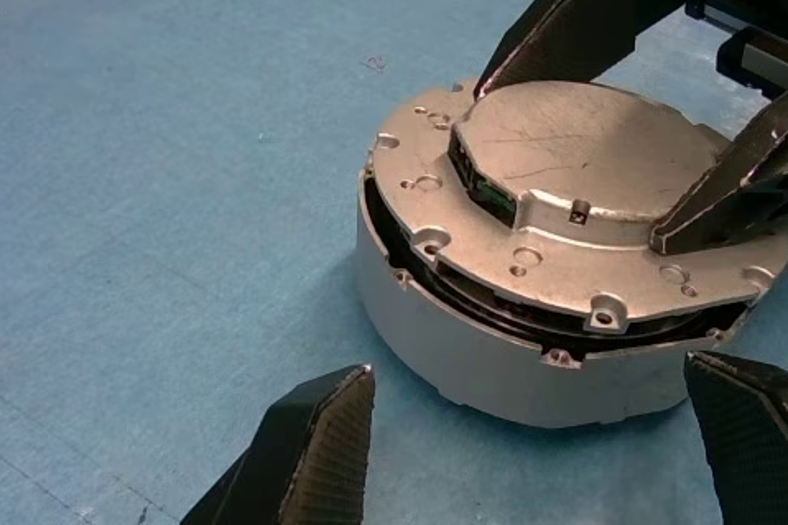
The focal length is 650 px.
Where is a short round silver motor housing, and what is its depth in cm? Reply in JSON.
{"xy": [514, 283], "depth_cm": 11.2}
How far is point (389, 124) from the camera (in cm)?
14.4
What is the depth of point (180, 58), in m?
0.215
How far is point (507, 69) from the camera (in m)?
0.150
